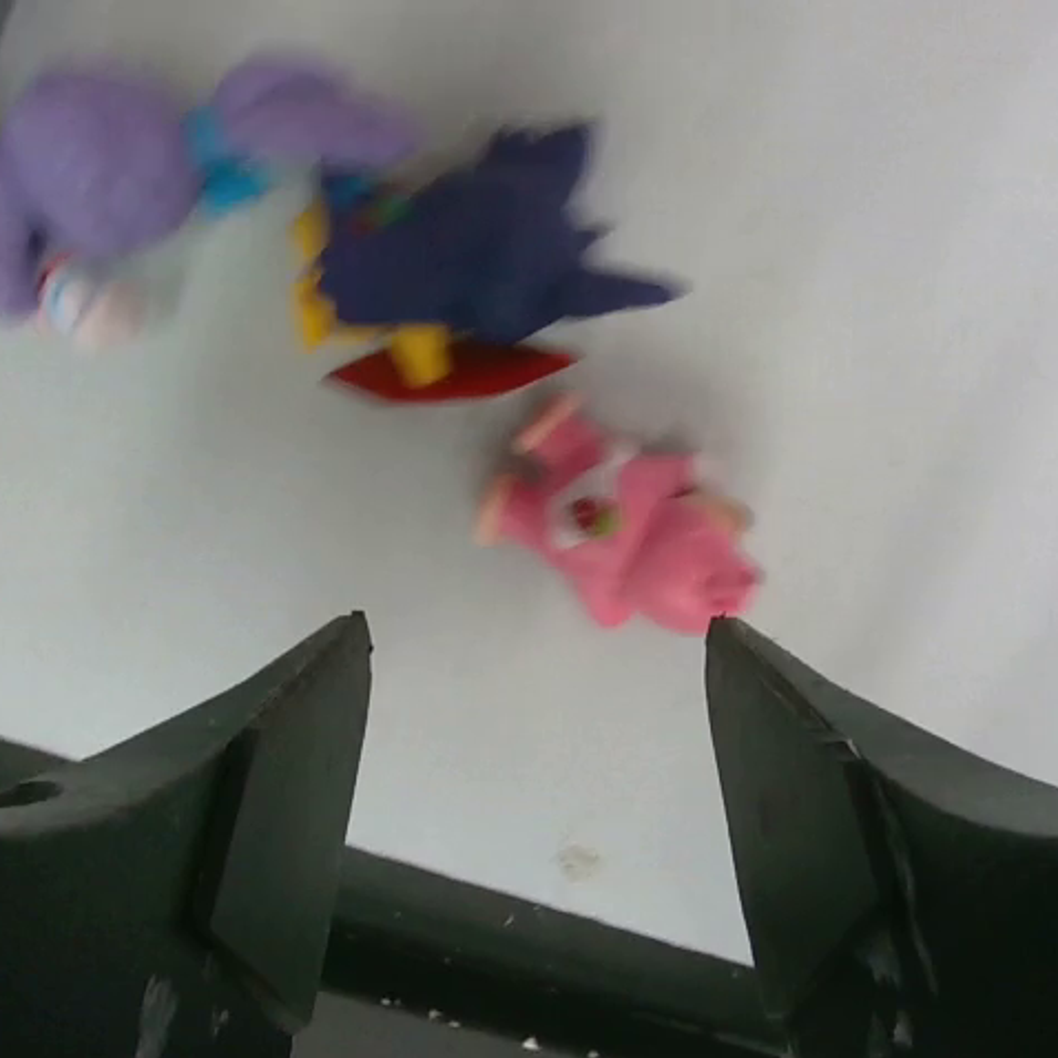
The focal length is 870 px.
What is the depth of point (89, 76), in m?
0.143
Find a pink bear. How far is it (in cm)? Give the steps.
Pixel: (634, 538)
Edges: (516, 440), (738, 612)
Size in the image = √((738 − 516)² + (612 − 440)²) = 281 px
Actual size ≈ 6.3 cm
Depth = focal length × actual size / size in the image = 870 × 6.3 / 281 = 19.5 cm
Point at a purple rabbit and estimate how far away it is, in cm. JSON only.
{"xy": [49, 180], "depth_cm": 14.4}
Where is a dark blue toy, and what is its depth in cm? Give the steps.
Pixel: (479, 253)
Edges: (465, 164), (512, 341)
Size in the image = √((512 − 465)² + (341 − 164)²) = 183 px
Actual size ≈ 3.5 cm
Depth = focal length × actual size / size in the image = 870 × 3.5 / 183 = 16.6 cm
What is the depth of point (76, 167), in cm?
14.3
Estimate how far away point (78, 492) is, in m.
0.192
